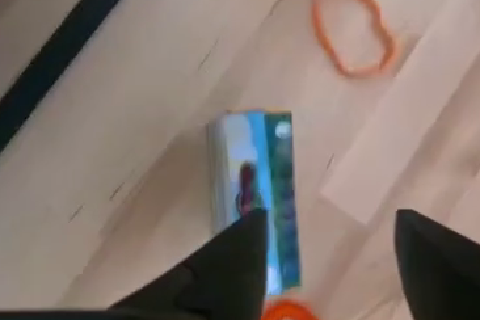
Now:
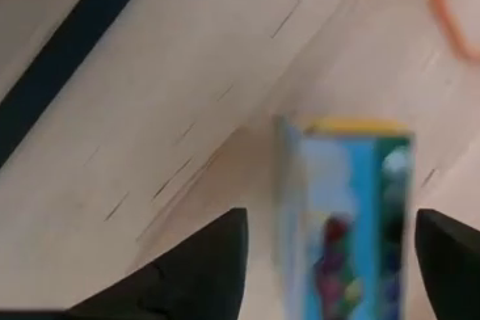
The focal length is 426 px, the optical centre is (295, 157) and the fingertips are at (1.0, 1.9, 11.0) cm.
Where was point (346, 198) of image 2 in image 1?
[252, 151]
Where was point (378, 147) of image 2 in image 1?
[268, 118]
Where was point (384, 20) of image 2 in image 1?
[282, 50]
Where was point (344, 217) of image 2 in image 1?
[252, 162]
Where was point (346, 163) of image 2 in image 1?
[249, 129]
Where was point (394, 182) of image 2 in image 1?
[282, 141]
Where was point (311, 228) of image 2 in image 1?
[232, 173]
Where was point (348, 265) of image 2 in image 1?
[257, 196]
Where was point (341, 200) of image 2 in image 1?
[249, 152]
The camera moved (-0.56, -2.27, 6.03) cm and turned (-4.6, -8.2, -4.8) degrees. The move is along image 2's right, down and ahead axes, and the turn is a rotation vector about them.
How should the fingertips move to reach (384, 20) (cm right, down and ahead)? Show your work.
In image 1: (282, 50)
Lens distortion: small
Without the rotation = (282, 50) rotated by (4.6, 8.2, 4.8) degrees = (354, 14)
Shift in x = 354 - 384 = -30 px
Pixels from centre = 354 - 295 = 59 px
Depth = (focal length * move right - pixels from centre * move ahead) / shift = (426 * (-0.56) - 59 * 6.03) / (-30) = (-238.56 - 355.77) / (-30) = -594.33 / (-30) = 19.8 cm
Right of the camera = (x - centre x) * depth / focal length = (384 - 295) * 19.8 / 426 = 4.1 cm
Down from the camera = (y - centre y) * depth / focal length = (20 - 157) * 19.8 / 426 = -6.4 cm
Offset = (right, down, depth) - fingertips = (4.1, -6.4, 19.8) - (1.0, 1.9, 11.0) = (3.1, -8.3, 8.8) cm
Would closing now pinch that exact spot? no
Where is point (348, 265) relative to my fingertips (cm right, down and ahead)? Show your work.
In image 1: (257, 196)
Lens distortion: small
Without the rotation = (257, 196) rotated by (4.6, 8.2, 4.8) degrees = (316, 161)
Shift in y = 161 - 265 = -104 px
Pixels from centre = 161 - 157 = 4 px
Depth = (focal length * move down - pixels from centre * move ahead) / shift = (426 * (-2.27) - 4 * 6.03) / (-104) = (-967.02 - 24.12) / (-104) = -991.14 / (-104) = 9.5 cm
Right of the camera = (x - centre x) * depth / focal length = (348 - 295) * 9.5 / 426 = 1.2 cm
Down from the camera = (y - centre y) * depth / focal length = (265 - 157) * 9.5 / 426 = 2.4 cm
Offset = (right, down, depth) - fingertips = (1.2, 2.4, 9.5) - (1.0, 1.9, 11.0) = (0.2, 0.5, -1.5) cm
Would closing now pinch that exact spot? yes
